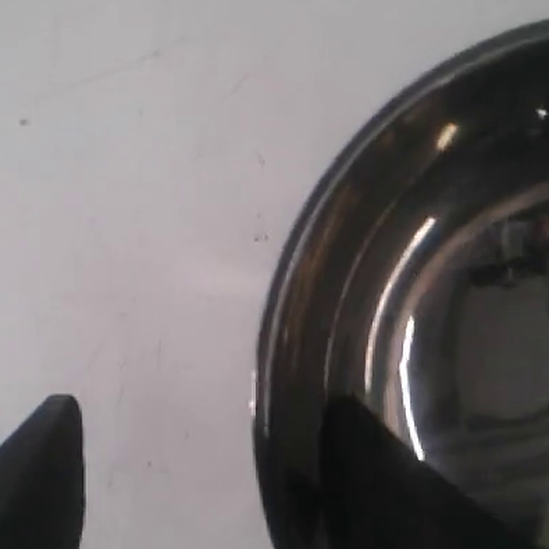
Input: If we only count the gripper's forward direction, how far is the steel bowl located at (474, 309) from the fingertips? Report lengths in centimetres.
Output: 2.5 centimetres in the pointing direction.
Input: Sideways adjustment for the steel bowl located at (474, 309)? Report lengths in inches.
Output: Maybe 2.2 inches to the right.
